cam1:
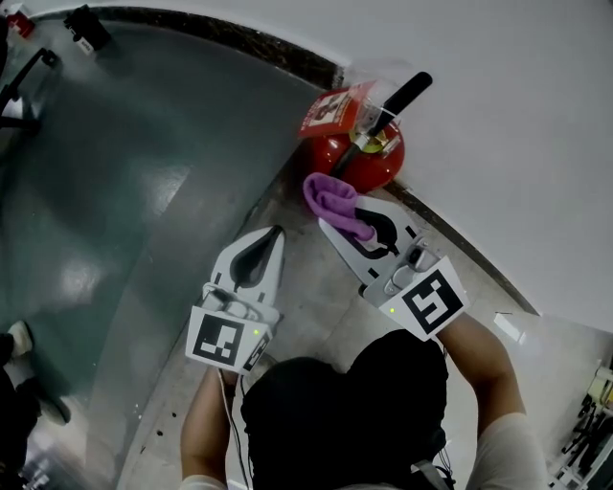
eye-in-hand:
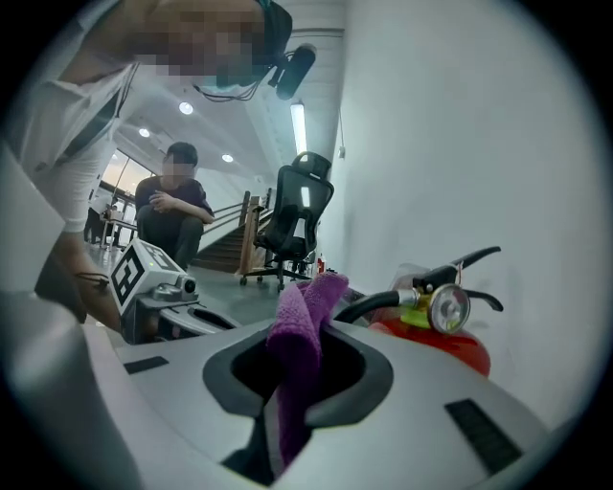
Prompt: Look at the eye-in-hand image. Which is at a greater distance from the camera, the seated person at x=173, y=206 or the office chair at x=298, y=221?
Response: The office chair

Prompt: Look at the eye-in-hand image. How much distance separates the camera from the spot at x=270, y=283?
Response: 131.2 cm

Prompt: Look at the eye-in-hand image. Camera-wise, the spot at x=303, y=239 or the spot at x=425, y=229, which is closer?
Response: The spot at x=425, y=229

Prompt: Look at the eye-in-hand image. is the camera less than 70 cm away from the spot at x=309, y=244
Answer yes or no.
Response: No

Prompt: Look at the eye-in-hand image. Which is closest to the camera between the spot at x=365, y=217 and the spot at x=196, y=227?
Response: The spot at x=365, y=217

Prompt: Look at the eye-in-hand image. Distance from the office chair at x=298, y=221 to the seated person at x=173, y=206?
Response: 83.9 cm

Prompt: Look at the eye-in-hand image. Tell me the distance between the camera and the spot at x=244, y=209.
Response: 380.6 cm

